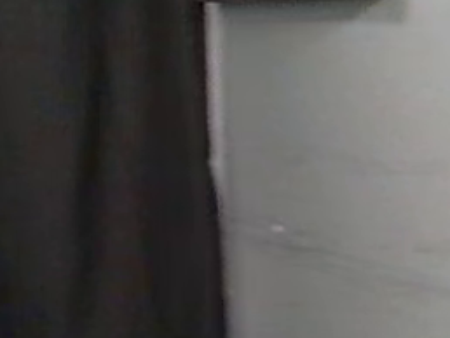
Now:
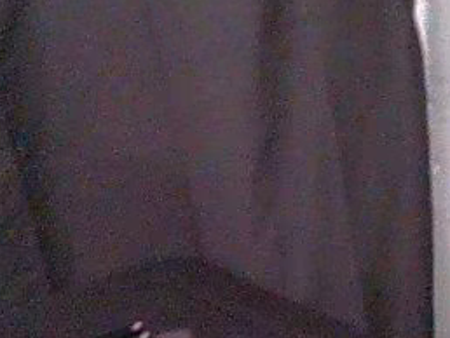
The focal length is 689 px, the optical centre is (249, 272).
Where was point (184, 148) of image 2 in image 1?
[3, 272]
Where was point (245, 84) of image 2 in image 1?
[62, 218]
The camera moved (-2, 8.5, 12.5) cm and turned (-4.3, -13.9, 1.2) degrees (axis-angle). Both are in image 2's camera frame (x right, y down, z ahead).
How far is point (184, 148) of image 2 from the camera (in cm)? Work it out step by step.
Match in image 1: (3, 272)
Lens distortion: small
Corrected for the turn = (3, 272) rotated by (4.3, 13.9, -1.2) degrees = (179, 225)
Disparity in y = 225 - 148 = 77 px
Pixels from centre = 225 - 272 = -47 px
Depth = (focal length * move down - pixels from centre * move ahead) / disparity = (689 * 8.5 - (-47) * 12.5) / 77 = (5856.5 - (-587.5)) / 77 = 6444 / 77 = 83.7 cm
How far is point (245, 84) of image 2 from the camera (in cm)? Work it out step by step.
Match in image 1: (62, 218)
Lens distortion: small
Corrected for the turn = (62, 218) rotated by (4.3, 13.9, -1.2) degrees = (231, 170)
Disparity in y = 170 - 84 = 86 px
Pixels from centre = 170 - 272 = -102 px
Depth = (focal length * move down - pixels from centre * move ahead) / disparity = (689 * 8.5 - (-102) * 12.5) / 86 = (5856.5 - (-1275)) / 86 = 7131.5 / 86 = 82.9 cm
